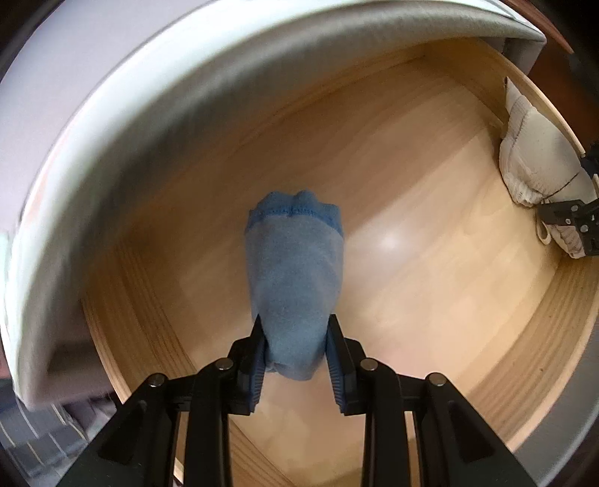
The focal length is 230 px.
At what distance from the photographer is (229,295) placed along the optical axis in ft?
0.483

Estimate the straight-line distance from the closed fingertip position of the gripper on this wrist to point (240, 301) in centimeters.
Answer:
4.0

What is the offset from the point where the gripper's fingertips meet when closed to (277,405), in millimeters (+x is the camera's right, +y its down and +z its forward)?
(-13, 64, 1)

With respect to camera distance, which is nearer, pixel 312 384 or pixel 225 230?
pixel 312 384

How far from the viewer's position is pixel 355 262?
138 mm

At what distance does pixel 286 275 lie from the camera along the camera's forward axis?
10.2 centimetres

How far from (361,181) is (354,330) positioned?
0.317 ft

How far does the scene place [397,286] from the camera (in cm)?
13.2

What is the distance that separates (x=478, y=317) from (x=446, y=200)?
0.282 ft

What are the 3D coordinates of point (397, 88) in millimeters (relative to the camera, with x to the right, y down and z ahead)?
(91, -152, 150)

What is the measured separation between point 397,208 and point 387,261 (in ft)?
0.118

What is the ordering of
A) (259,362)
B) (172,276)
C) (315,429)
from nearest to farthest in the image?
(259,362) → (315,429) → (172,276)

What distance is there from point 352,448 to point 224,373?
0.125m

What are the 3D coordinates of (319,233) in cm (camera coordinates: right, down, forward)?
(1.1, -1.2, 10.8)

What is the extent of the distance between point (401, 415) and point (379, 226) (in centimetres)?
11.4

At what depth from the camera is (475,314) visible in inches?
4.72

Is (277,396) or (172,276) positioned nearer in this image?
(277,396)

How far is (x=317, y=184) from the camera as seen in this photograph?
0.487 feet

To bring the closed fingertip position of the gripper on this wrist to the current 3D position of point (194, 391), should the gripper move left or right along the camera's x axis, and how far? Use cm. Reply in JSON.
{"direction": "left", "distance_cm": 3.1}

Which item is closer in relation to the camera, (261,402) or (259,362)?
(259,362)

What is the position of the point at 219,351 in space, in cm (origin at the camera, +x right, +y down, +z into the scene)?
(-5.3, 6.4, 14.3)

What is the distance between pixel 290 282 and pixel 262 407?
3.93 inches

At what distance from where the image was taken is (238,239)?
152 mm

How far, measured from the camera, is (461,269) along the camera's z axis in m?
0.126

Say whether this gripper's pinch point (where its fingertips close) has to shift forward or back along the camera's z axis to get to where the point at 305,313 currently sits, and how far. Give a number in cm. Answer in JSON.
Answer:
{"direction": "back", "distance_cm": 3.5}

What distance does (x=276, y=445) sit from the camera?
4.98 inches

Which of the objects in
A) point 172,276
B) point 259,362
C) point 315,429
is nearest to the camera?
point 259,362
